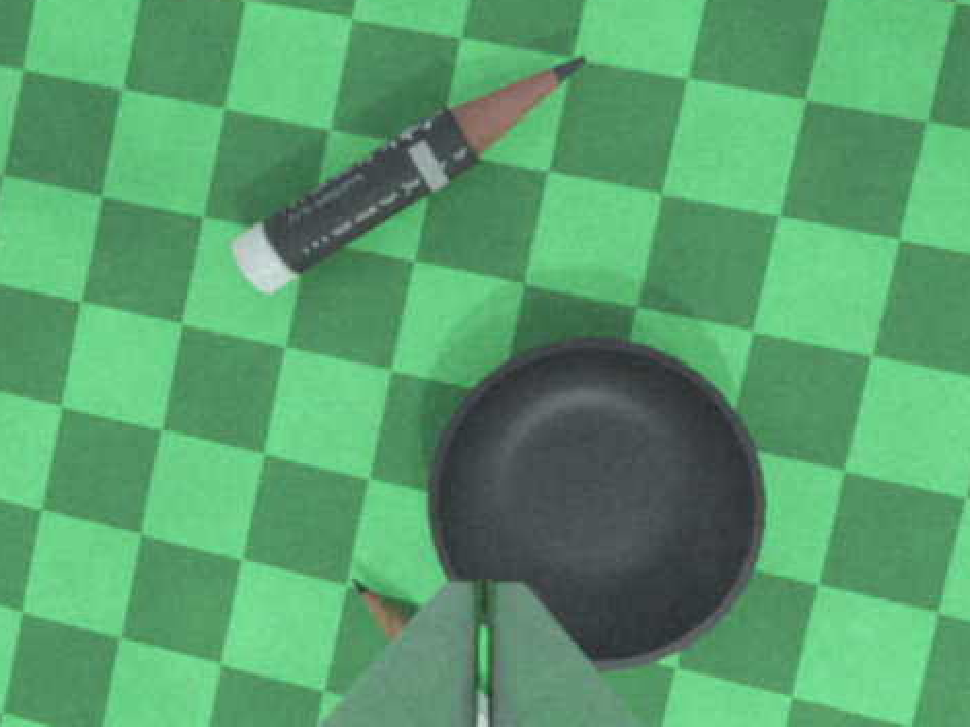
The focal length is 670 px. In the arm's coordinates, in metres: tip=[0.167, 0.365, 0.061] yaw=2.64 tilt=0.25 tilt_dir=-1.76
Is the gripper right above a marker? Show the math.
Marker: pixel (388, 182)
Where the gripper would land: (512, 470)
Offset right in the picture ≈ -0.036 m
Offset up in the picture ≈ 0.083 m
Picture right, in the arm's axes = (cos(yaw), sin(yaw)) = (cos(2.64), sin(2.64)) = (-0.877, 0.481)
Picture up, in the arm's axes = (-sin(yaw), cos(yaw)) = (-0.481, -0.877)
Move = offset right × picture right + offset up × picture up = -0.036 × (-0.877, 0.481) + 0.083 × (-0.481, -0.877) = (-0.008, -0.090) m
New position = tip + move = (0.167, 0.365) + (-0.008, -0.090) = (0.159, 0.275) m
Distance to move = √((-0.008)² + (-0.090)²) = 0.090 m
Lined up (within 0.02 m)? 0.090 ≥ 0.02, so no
